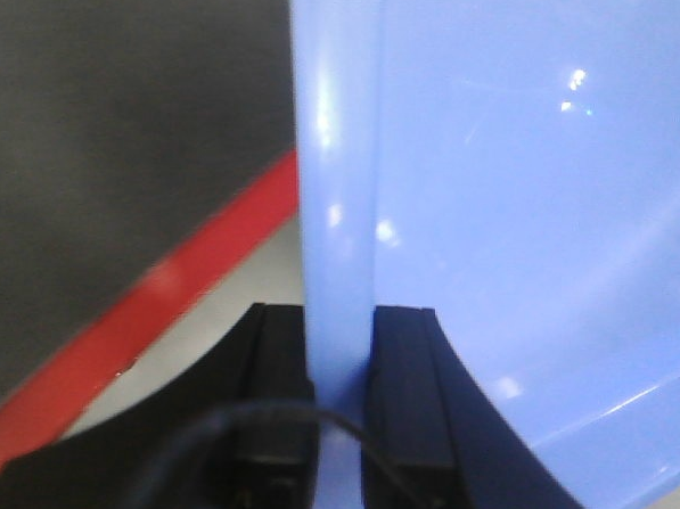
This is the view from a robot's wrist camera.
What margin of depth does the blue tray at pixel (525, 204) have over the surface at (466, 64)?
0.026 meters
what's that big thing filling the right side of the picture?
it's a smooth, shiny light-blue object that looks like plastic, maybe a tray or dish.
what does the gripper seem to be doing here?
gripping something by its edge
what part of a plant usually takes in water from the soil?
the roots
The surface at (587, 17) and the surface at (600, 114): distance?
0.031 meters
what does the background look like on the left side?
it's a blurry dark grey area with a red stripe running diagonally along its edge, next to a pale grey area.
Guess how far the surface at (368, 248) is from the lens.
0.090 meters
